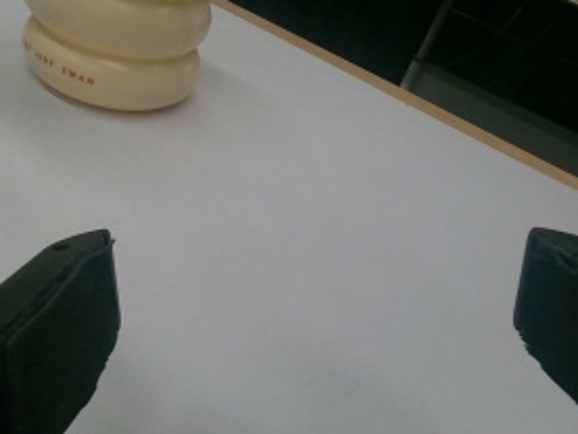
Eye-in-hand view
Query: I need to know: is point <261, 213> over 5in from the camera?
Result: Yes.
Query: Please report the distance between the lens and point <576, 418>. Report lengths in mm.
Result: 197mm.
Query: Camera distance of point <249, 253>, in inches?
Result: 8.3in.
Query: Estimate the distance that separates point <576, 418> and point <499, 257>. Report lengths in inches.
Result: 3.9in.
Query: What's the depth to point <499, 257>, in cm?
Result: 27.5cm.
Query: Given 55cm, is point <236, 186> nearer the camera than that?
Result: Yes.
